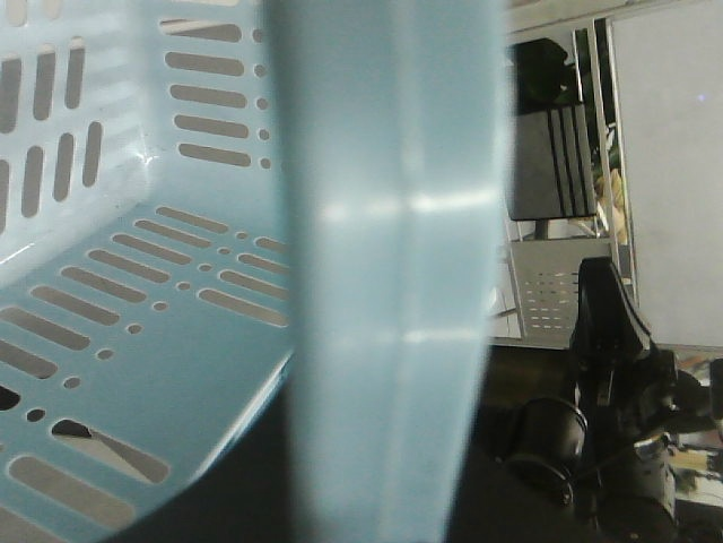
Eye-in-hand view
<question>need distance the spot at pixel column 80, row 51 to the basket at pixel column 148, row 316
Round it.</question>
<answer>13 centimeters</answer>
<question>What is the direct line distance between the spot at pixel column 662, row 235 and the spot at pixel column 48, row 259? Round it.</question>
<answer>200 centimeters</answer>
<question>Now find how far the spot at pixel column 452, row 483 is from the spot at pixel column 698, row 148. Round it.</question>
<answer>199 centimeters</answer>
